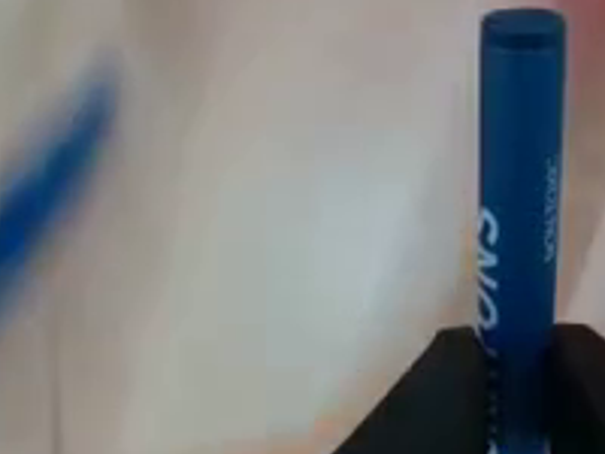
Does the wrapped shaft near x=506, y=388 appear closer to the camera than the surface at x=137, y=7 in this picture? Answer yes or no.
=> yes
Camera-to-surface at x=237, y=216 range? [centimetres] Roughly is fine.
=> 24 cm
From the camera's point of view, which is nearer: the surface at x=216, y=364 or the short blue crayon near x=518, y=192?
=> the short blue crayon near x=518, y=192
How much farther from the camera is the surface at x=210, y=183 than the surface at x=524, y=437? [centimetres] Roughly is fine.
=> 14 cm
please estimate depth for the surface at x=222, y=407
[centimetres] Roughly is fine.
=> 24 cm
